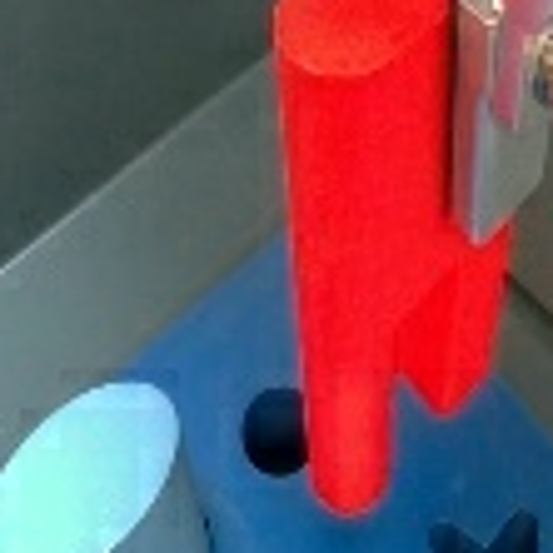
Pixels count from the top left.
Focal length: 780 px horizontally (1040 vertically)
measured depth of pixel column 316, row 216 (mm) = 130
pixel column 231, row 296 z-depth (mm) = 253
depth order pixel column 450, row 87 vs pixel column 231, row 415 - farther = pixel column 231, row 415
